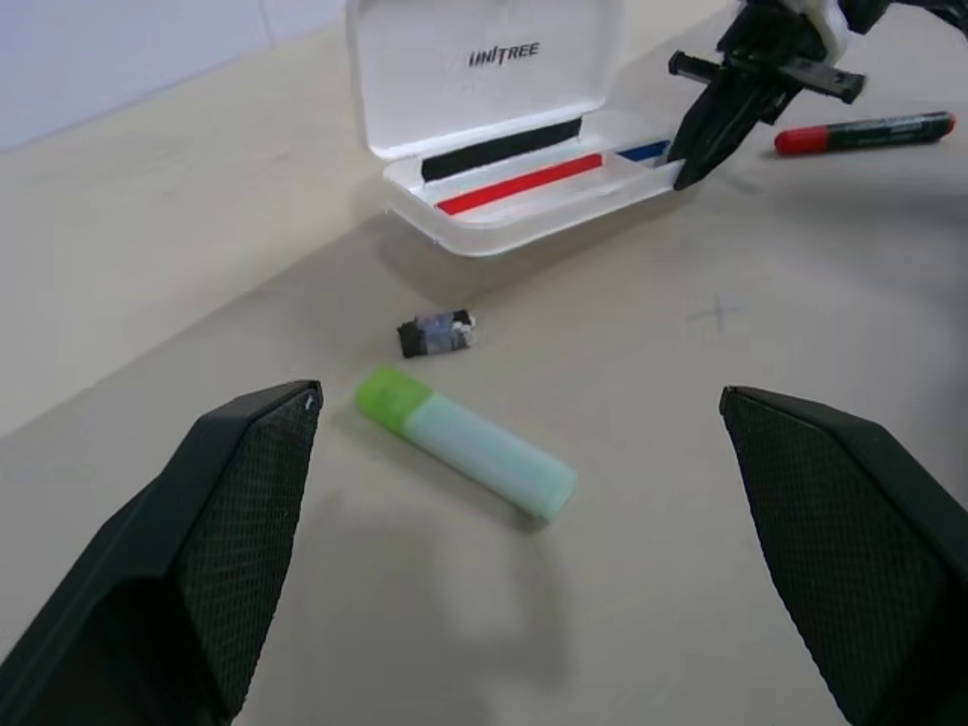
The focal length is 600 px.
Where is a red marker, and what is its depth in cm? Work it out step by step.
Pixel: (861, 135)
Edges: (774, 145), (953, 126)
Span in the image = √((953 - 774)² + (145 - 126)²) = 180 px
Real span ≈ 12.1 cm
Distance = focal length × real span / span in the image = 600 × 12.1 / 180 = 40.3 cm
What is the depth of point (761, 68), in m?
0.326
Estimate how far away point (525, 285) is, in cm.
31.6
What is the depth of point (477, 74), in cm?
31.9
